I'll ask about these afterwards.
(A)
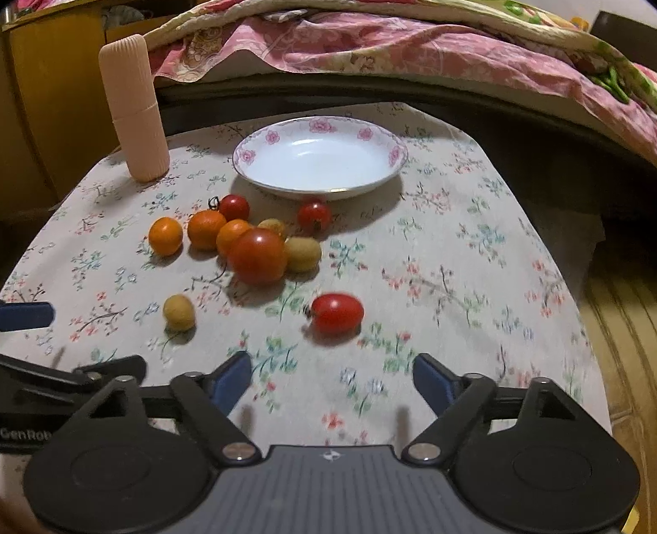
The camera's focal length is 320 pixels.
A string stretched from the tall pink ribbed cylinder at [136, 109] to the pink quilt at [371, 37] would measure 0.311 m.
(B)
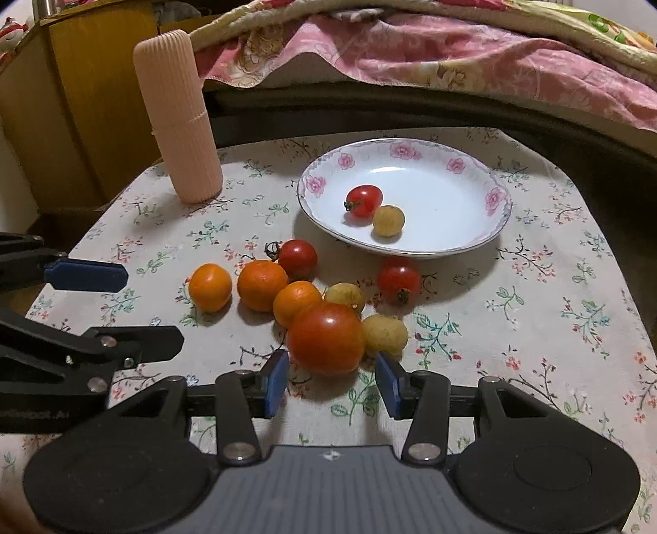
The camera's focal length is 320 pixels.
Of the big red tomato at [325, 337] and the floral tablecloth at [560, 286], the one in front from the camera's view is the big red tomato.
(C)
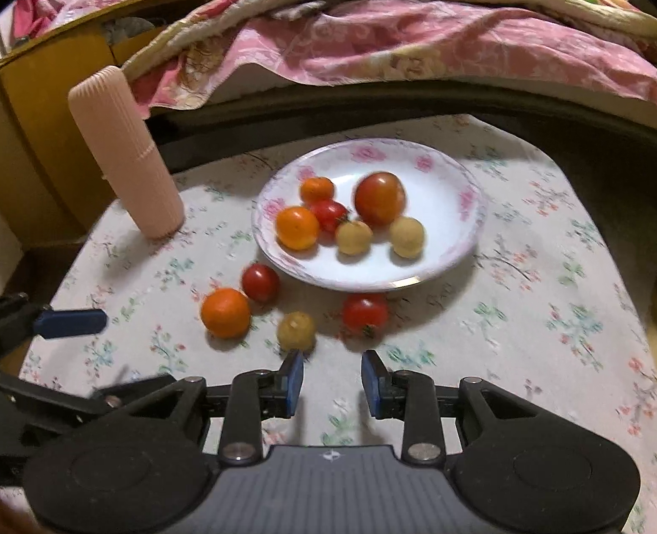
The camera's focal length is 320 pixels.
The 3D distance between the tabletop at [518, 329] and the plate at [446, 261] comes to 0.070 m.
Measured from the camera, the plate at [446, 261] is 0.193 m away.
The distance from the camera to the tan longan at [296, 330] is 0.191 m.
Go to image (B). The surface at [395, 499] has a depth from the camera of 0.042 m.
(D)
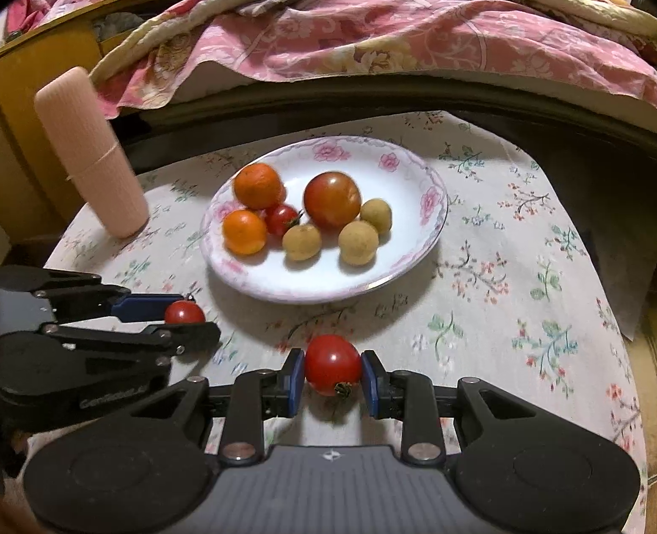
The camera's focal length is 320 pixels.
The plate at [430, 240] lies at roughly 0.184 m from the camera.
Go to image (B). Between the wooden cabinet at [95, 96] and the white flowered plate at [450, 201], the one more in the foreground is the white flowered plate.
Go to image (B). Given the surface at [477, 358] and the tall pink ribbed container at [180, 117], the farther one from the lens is the tall pink ribbed container at [180, 117].
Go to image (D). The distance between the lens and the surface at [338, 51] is 0.238 m.
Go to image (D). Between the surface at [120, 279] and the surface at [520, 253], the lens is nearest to the surface at [520, 253].
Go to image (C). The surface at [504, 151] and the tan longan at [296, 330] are 0.288 m apart.
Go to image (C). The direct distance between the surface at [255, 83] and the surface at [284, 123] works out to 0.061 m.
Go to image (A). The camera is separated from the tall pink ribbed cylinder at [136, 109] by 0.278 m.
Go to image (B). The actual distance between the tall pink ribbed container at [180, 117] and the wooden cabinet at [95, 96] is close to 0.546 m.
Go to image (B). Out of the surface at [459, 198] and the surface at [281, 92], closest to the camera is the surface at [459, 198].
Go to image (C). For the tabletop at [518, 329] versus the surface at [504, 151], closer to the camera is the tabletop at [518, 329].
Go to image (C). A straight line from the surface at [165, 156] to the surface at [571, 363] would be 0.484 m long.
